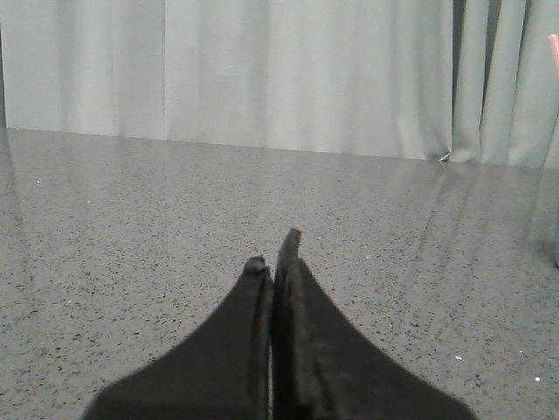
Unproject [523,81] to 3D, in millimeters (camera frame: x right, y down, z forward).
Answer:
(430, -192, 764)

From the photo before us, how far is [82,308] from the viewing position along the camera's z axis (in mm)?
287

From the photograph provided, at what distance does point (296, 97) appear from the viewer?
0.777 meters

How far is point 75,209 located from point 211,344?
16.90 inches

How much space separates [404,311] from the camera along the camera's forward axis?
0.312 meters

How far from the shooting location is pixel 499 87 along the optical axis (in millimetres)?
763

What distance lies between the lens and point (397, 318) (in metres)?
0.302

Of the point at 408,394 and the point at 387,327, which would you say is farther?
the point at 387,327

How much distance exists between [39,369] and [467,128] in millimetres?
753

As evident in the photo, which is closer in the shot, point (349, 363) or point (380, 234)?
point (349, 363)

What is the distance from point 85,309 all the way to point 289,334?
243mm

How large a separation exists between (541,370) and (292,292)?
9.43 inches

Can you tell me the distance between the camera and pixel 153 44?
739 millimetres

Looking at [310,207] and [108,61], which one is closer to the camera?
[310,207]

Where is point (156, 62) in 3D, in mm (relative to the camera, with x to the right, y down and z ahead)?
(-215, -222, 749)

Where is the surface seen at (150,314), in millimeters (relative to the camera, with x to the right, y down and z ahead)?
(-86, 82, 285)

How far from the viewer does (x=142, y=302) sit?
29.9cm

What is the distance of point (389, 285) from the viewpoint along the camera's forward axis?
0.345 m

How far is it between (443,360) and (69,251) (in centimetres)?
29.8

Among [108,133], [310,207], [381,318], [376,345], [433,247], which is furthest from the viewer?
[108,133]

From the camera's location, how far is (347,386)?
63 millimetres

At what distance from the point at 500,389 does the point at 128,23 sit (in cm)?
73.4

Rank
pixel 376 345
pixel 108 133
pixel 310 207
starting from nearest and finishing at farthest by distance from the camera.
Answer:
pixel 376 345, pixel 310 207, pixel 108 133
